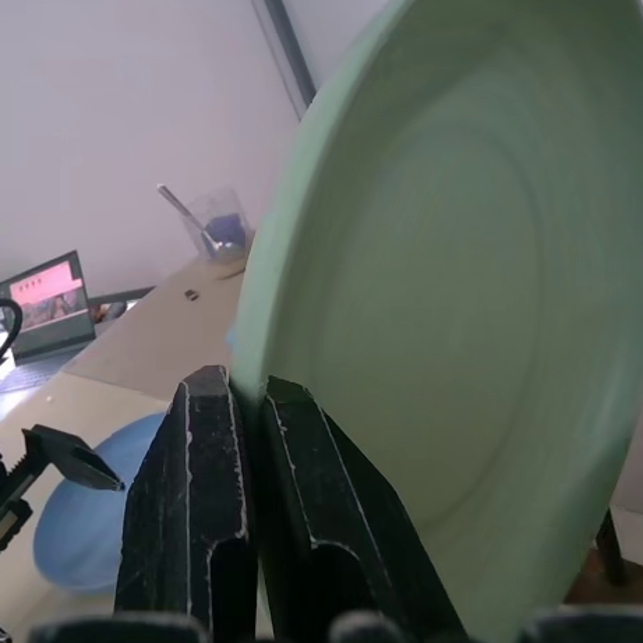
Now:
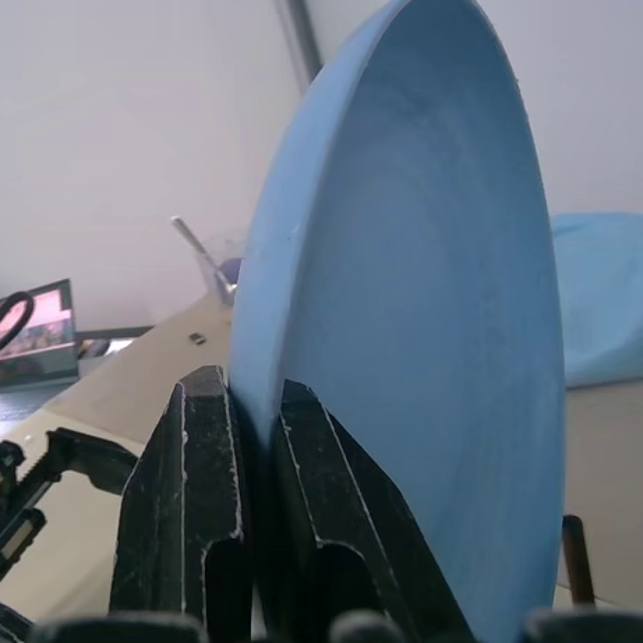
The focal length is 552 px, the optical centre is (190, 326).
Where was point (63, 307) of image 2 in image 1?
[74, 277]
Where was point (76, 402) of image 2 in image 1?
[87, 365]
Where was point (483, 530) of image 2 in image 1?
hidden
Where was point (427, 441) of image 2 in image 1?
hidden
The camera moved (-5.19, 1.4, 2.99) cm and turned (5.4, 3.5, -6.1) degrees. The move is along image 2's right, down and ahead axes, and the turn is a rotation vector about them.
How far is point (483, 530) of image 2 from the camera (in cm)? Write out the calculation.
In image 1: hidden, so can't triangulate
Depth ≈ 18.3 cm
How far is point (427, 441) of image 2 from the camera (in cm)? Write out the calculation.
In image 1: hidden, so can't triangulate
Depth ≈ 17.2 cm
